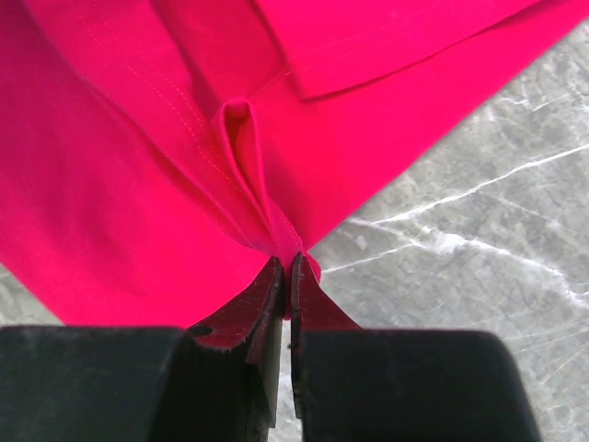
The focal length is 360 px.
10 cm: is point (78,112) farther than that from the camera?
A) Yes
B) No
A)

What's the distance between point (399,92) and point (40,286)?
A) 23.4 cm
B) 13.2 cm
A)

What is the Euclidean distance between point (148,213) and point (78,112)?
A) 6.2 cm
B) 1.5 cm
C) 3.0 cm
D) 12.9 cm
A)

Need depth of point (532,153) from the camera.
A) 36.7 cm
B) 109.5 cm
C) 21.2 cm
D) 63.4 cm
C)

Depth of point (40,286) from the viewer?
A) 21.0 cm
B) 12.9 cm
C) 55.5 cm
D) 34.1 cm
A)

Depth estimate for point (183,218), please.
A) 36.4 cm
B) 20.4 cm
B)

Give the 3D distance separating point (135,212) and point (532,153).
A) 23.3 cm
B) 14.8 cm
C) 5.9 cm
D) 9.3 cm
A)

